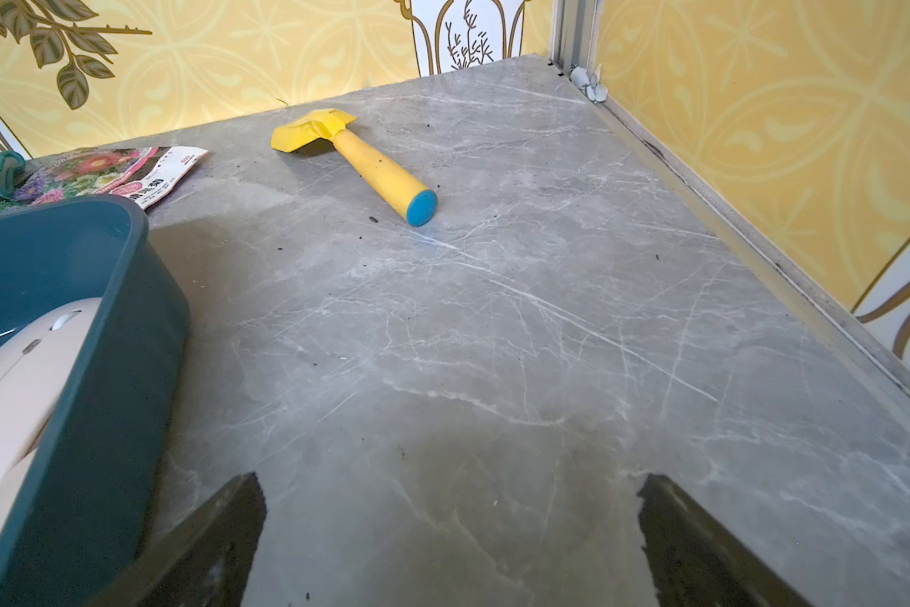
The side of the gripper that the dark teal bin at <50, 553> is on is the left.
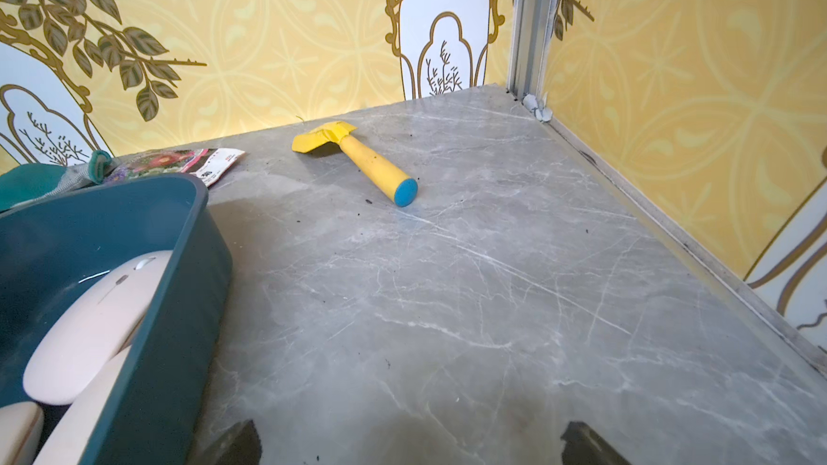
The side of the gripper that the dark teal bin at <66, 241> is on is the left.
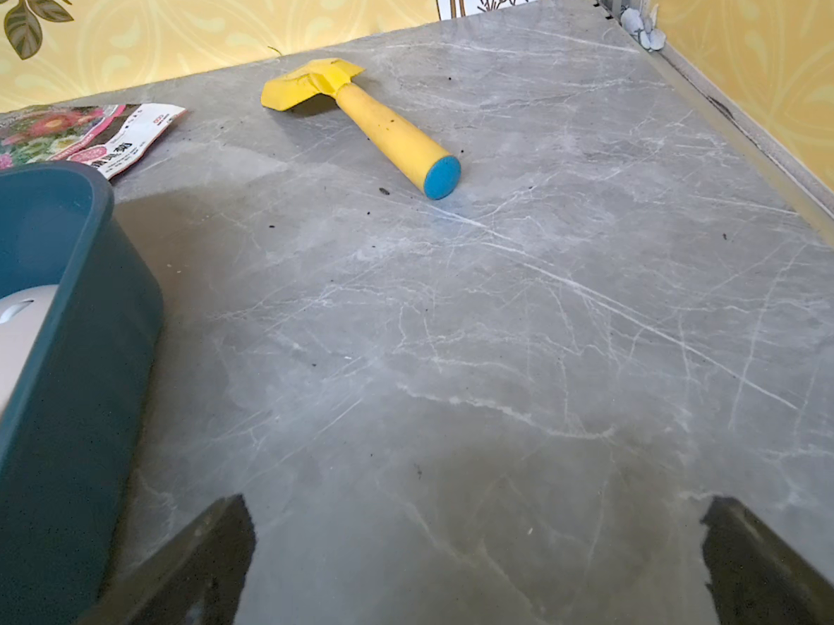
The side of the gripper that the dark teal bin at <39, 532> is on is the left.
